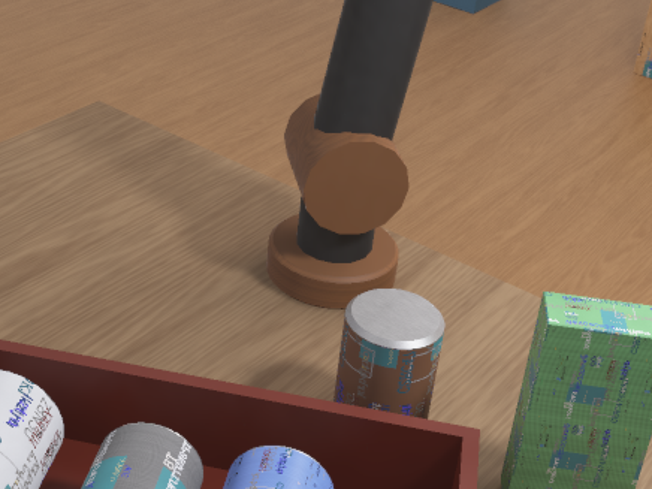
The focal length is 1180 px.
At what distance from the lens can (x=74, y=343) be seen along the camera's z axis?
98.9 centimetres

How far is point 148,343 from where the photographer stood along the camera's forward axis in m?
1.000

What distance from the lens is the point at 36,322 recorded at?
3.305ft

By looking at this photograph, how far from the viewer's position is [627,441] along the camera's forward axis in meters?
0.834

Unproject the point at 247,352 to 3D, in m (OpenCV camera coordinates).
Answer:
(-0.067, 0.091, 1.004)

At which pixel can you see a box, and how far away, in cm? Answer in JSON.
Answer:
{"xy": [586, 408], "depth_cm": 82.2}

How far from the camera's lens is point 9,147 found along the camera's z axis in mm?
1259

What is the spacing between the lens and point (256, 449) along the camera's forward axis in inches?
31.50

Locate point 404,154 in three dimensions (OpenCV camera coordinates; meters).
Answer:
(0.194, -0.223, 2.933)

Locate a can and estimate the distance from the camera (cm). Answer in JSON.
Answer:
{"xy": [389, 352], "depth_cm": 85.6}

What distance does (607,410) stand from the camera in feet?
2.694

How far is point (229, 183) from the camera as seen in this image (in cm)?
124.3
